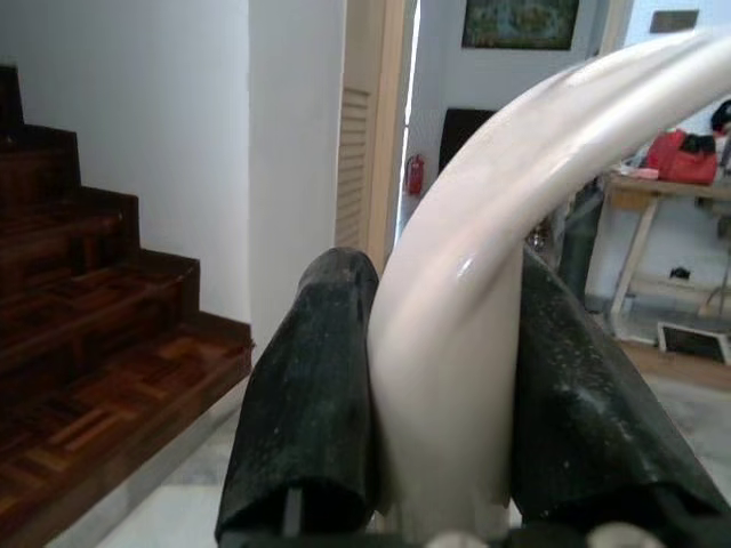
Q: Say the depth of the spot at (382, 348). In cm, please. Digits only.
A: 6.1
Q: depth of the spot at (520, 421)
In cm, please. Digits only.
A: 6.1
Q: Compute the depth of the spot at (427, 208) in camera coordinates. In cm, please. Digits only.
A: 6.1
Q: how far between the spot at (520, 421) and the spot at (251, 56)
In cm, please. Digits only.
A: 115.4
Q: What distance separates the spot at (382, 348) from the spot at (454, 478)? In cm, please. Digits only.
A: 2.0
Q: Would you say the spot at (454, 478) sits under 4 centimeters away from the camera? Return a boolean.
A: False
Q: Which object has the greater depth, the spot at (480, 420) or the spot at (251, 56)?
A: spot at (251, 56)
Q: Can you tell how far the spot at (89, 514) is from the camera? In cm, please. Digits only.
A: 86.9
